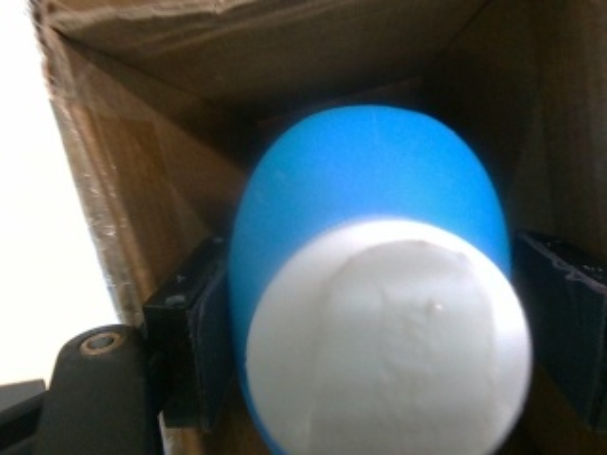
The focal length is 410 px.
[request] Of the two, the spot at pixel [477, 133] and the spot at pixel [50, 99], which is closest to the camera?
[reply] The spot at pixel [50, 99]
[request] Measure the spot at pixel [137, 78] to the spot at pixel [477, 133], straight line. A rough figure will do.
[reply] About 105 mm
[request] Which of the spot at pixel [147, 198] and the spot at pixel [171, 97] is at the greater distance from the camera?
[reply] The spot at pixel [171, 97]
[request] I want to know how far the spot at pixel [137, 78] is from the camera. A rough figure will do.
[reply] About 95 mm
